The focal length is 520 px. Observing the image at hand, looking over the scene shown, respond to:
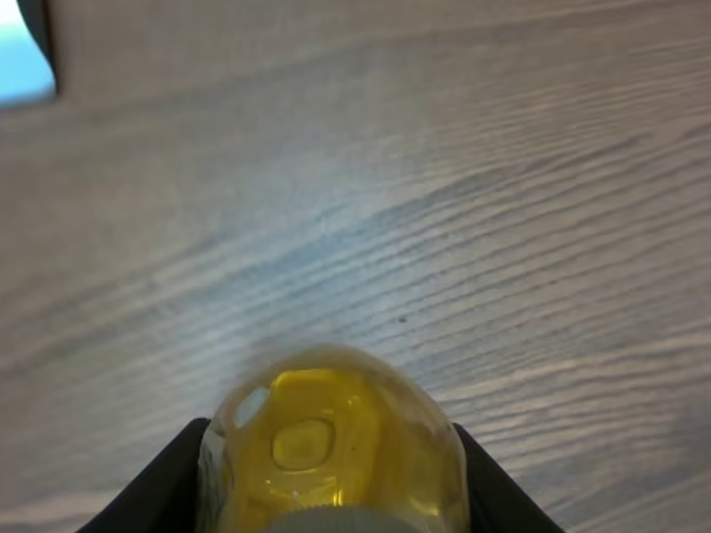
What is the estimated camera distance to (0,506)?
26.0 centimetres

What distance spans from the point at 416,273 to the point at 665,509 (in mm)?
194

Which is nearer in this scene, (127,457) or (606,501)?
(127,457)

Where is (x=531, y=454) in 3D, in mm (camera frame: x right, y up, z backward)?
(99, -106, -299)

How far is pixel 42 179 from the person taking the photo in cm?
29.0

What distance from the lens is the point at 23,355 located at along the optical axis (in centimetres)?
27.4

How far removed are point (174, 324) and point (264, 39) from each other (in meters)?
0.184

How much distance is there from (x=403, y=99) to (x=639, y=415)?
23.4 centimetres

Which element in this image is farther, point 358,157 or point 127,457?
point 358,157

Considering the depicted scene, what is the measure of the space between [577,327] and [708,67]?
200mm

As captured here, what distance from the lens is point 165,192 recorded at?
0.977 feet

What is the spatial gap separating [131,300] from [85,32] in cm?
17.0

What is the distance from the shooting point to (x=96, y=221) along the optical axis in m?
0.290

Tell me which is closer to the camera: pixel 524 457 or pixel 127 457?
pixel 127 457

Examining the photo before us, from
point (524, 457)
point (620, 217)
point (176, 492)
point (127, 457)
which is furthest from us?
point (620, 217)

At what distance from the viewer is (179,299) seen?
0.948 feet

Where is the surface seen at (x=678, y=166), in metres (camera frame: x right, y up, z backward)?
(0.203, 0.063, -0.339)

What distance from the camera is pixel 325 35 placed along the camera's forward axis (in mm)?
326

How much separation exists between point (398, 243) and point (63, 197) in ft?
0.648

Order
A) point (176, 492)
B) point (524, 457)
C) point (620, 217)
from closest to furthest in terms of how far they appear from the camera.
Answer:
point (176, 492) → point (524, 457) → point (620, 217)

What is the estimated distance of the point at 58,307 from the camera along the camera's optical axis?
0.280m

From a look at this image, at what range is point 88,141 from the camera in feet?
0.975

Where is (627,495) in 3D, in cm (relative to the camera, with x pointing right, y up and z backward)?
(15.3, -13.0, -30.1)
